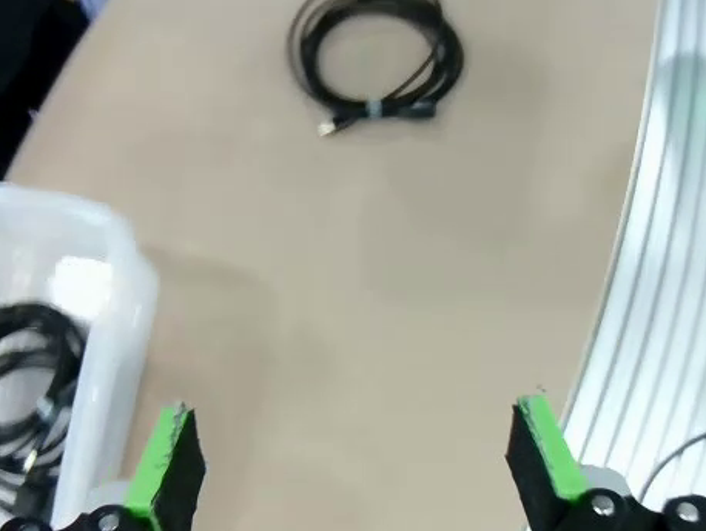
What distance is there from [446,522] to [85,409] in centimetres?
28.4

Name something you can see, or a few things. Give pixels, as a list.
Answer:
- table cable [378, 48]

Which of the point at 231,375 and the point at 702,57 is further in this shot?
the point at 702,57

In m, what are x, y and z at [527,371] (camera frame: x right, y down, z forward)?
(0.140, 0.084, 0.429)

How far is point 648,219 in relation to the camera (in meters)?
0.594

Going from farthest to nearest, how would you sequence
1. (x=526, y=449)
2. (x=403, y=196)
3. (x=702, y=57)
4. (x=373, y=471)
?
(x=702, y=57) > (x=403, y=196) > (x=373, y=471) > (x=526, y=449)

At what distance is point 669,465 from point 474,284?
336 millimetres

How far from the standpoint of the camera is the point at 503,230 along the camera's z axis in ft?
1.505

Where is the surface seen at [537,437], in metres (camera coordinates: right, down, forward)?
(0.041, 0.039, 0.117)

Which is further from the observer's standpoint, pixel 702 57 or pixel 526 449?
pixel 702 57

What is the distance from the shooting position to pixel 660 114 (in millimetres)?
624

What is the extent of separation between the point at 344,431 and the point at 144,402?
0.578 feet

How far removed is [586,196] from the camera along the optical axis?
18.06 inches

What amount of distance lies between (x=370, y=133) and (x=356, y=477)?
29.4 cm

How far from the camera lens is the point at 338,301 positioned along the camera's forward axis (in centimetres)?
45.8

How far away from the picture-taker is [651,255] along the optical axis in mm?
585

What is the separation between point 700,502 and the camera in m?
0.088

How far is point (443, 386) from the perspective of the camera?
1.421ft
